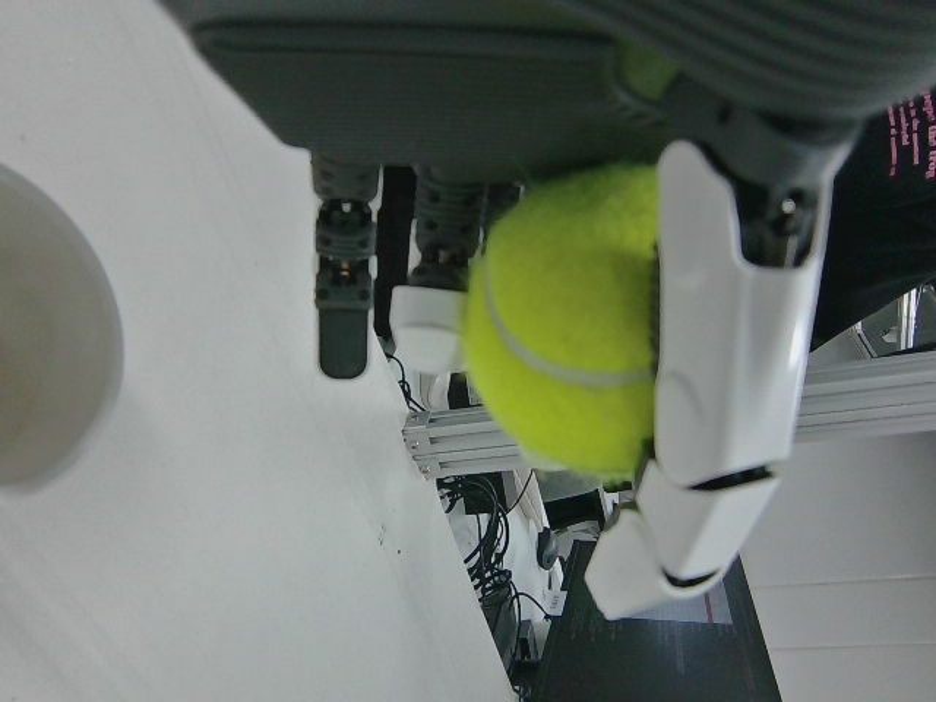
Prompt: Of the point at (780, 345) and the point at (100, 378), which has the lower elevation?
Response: point at (100, 378)

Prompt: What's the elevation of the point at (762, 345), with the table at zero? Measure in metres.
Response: 0.270

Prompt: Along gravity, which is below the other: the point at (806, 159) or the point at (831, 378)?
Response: point at (806, 159)

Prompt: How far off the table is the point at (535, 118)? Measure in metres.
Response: 0.247

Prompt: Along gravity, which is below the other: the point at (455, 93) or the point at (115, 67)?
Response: point at (115, 67)

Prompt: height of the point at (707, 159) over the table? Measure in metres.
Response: 0.267

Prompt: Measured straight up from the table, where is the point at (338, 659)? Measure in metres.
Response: 0.000

